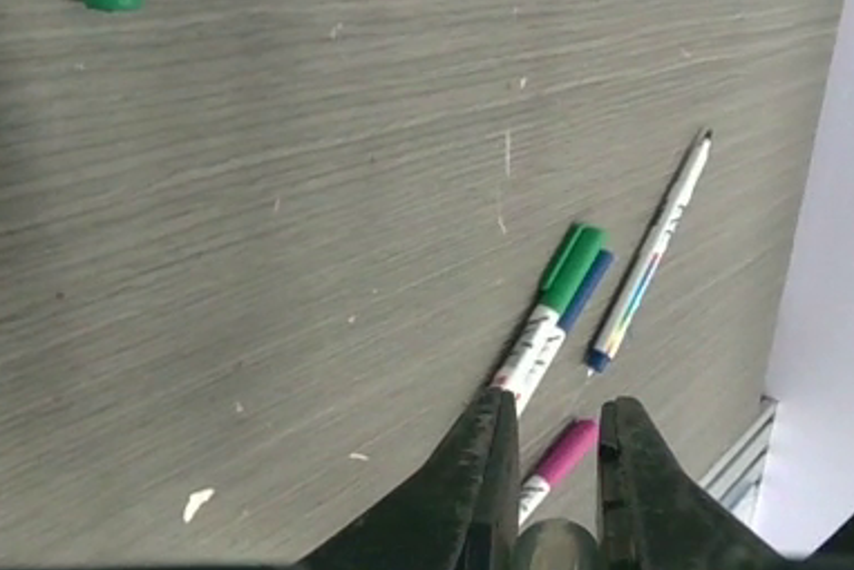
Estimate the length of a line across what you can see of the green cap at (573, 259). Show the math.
Actual size ≈ 3.8 cm
Edges: (547, 307), (592, 227)
Size in pixels = √((592 - 547)² + (307 - 227)²) = 92 px
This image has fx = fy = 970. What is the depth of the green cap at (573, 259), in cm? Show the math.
Depth = focal length × actual size / size in pixels = 970 × 3.8 / 92 = 40.1 cm
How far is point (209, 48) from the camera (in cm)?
21.8
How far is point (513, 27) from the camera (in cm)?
31.7
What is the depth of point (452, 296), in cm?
33.4
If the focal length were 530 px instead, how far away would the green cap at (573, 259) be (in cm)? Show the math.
Depth = focal length × actual size / size in pixels = 530 × 3.8 / 92 = 21.9 cm
